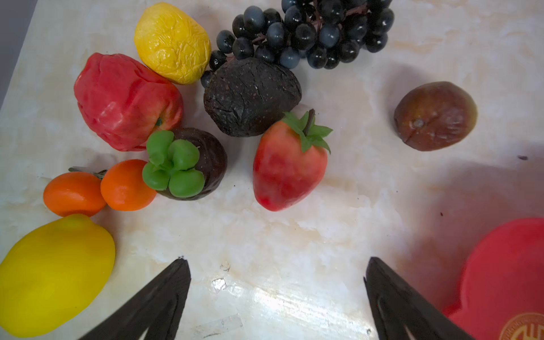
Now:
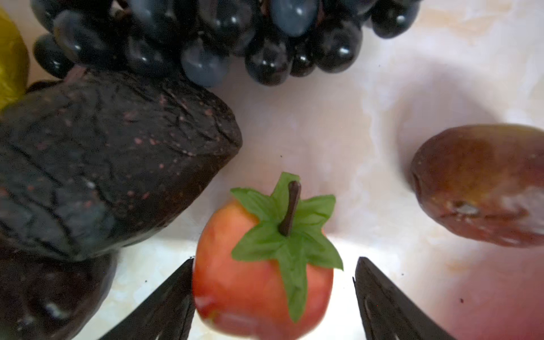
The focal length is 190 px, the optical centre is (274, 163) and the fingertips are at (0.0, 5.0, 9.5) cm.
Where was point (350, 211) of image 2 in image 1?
[360, 147]
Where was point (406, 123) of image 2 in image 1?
[391, 96]
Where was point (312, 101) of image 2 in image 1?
[336, 85]
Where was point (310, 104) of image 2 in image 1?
[335, 86]
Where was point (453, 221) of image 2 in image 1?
[415, 135]
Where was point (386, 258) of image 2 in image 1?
[384, 179]
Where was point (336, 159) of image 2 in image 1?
[350, 115]
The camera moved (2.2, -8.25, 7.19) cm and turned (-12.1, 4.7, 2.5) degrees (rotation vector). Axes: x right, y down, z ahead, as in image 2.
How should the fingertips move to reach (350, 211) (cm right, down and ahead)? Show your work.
In image 1: (360, 147)
Lens distortion: small
Without the rotation = (360, 147) rotated by (12.1, -4.7, -2.5) degrees = (343, 103)
Disparity in y = 103 - 211 = -108 px
Pixels from centre = 103 - 163 = -60 px
Depth = (focal length × move down - pixels from centre × move ahead) / disparity = (190 × (-8.25) - (-60) × 7.19) / (-108) = (-1567.5 - (-431.4)) / (-108) = -1136.1 / (-108) = 10.5 cm
Right of the camera ≈ 4.2 cm
Down from the camera ≈ 2.5 cm
From the fingertips = (right, down, depth) - fingertips = (4.2, 2.5, 10.5) - (0.0, 5.0, 9.5) = (4.2, -2.5, 1.0) cm
If I closed now, would that point be between the fingertips? no
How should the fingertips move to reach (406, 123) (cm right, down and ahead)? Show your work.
In image 1: (391, 96)
Lens distortion: small, but non-square pixels can throw off triangulation
Estimated depth ≈ 10.3 cm
Right of the camera ≈ 7.2 cm
Down from the camera ≈ -2.0 cm
From the fingertips = (right, down, depth) - fingertips = (7.2, -2.0, 10.3) - (0.0, 5.0, 9.5) = (7.2, -7.0, 0.8) cm
If I closed now, would that point be between the fingertips? no
